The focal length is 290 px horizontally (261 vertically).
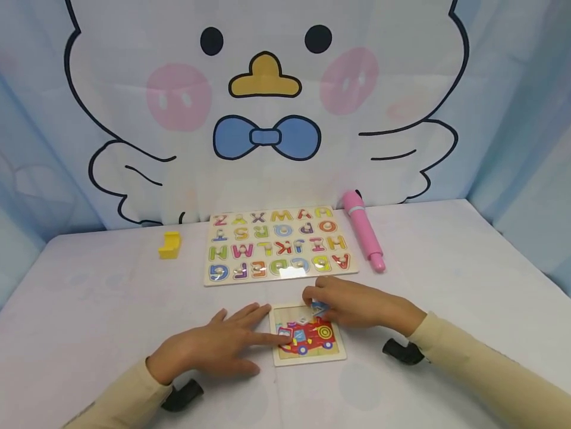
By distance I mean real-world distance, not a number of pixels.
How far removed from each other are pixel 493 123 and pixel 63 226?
3.136 feet

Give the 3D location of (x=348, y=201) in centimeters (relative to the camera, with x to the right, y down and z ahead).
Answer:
(15.1, -3.6, 70.6)

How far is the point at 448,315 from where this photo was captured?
1.583ft

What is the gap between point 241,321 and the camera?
1.422ft

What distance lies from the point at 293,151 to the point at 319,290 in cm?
31.4

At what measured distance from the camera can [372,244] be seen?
0.590 meters

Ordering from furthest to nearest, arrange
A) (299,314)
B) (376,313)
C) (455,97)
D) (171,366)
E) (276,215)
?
(276,215) > (455,97) > (299,314) > (376,313) > (171,366)

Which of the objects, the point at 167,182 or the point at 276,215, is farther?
the point at 276,215

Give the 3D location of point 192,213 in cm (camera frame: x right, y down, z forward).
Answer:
(-22.0, -0.4, 66.8)

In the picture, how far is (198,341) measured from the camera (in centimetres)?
35.7

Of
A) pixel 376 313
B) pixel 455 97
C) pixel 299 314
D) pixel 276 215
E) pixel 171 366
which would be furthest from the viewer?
pixel 276 215

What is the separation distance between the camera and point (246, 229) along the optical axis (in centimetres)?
64.9

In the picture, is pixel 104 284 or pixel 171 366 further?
pixel 104 284

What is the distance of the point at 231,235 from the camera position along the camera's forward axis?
0.634 meters

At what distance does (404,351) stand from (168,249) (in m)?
0.459

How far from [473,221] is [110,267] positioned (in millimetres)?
795

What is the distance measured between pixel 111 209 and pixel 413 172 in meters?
0.679

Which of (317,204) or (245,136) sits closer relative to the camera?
(245,136)

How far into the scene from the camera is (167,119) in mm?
473

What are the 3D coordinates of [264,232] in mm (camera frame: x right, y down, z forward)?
(-47, 44, 643)

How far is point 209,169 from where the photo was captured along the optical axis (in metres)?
0.615

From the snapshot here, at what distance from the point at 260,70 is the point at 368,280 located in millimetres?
461

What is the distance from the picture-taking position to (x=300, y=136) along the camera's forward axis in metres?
0.576
